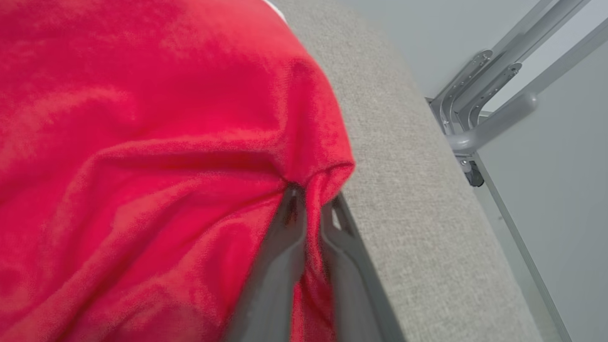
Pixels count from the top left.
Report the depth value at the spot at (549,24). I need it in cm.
It's roughly 57.2 centimeters from the lens.
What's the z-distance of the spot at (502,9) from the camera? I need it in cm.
It's about 55.9 centimeters away.
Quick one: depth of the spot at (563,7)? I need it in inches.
Around 21.4 inches.
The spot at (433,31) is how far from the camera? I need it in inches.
Roughly 23.2 inches.
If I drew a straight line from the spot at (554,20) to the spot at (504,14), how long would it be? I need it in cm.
Around 10.2 centimeters.
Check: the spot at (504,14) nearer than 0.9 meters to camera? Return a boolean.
true
